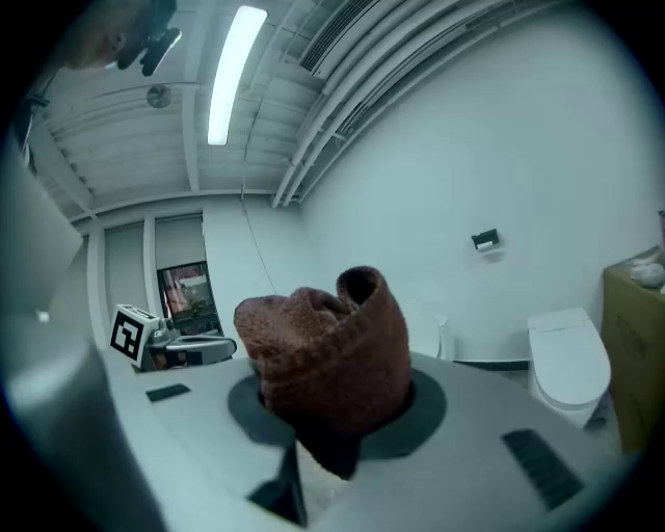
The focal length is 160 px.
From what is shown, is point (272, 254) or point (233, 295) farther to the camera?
point (272, 254)

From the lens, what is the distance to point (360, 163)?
155.5 centimetres

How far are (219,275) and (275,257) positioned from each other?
0.84 m

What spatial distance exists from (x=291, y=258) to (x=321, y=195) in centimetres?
106.2

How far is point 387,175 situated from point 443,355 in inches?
61.83

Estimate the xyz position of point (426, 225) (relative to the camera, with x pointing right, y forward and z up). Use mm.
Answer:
(732, 1179, 322)

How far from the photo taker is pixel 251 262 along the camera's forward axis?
2.06 metres

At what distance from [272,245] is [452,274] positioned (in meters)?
2.30

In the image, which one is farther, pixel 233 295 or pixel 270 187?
pixel 270 187

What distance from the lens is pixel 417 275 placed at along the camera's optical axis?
1.32m

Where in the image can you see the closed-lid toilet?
(565, 363)

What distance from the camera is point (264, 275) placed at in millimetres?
2124

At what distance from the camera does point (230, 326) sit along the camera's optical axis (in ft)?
5.56

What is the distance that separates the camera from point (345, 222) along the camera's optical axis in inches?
74.86

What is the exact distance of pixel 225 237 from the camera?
1917 millimetres

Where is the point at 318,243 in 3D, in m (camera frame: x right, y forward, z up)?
(-0.307, 2.434, 0.333)

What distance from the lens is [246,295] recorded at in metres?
1.92

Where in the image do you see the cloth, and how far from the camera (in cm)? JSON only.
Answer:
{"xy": [326, 358], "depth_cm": 4.9}

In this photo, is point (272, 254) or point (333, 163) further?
point (272, 254)
